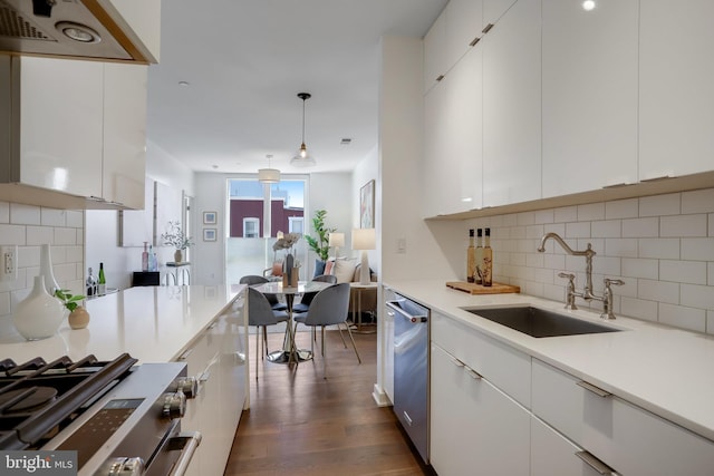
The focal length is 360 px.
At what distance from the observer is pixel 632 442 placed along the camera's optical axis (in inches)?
28.7

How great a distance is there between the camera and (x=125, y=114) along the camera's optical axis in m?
1.60

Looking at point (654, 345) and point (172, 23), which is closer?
point (654, 345)

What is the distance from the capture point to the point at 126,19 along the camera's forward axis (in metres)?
0.84

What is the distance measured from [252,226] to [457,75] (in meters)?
6.77

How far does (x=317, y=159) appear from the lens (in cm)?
669

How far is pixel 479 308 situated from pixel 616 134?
2.90 ft

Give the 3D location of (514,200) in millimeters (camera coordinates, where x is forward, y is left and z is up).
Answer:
(1629, -714, 172)

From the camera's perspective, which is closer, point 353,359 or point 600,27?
point 600,27

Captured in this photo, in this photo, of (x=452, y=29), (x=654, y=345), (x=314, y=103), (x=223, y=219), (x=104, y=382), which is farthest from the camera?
(x=223, y=219)

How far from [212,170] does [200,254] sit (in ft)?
6.04

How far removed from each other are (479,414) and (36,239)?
1924 millimetres

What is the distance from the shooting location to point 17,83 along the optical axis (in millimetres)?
1019

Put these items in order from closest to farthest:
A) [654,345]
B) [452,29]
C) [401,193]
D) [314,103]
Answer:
[654,345], [452,29], [401,193], [314,103]

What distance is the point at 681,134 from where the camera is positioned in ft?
3.03

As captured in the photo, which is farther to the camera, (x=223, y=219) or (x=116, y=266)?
(x=223, y=219)

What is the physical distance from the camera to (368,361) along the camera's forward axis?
3.51 meters

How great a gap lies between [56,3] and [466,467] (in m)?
1.87

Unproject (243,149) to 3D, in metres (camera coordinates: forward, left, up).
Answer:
(5.98, 1.88, 1.46)

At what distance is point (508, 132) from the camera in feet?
5.49

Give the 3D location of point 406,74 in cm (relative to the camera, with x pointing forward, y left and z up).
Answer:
(268, -37, 122)

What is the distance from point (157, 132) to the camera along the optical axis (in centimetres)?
498

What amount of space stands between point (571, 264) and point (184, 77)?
3468 millimetres
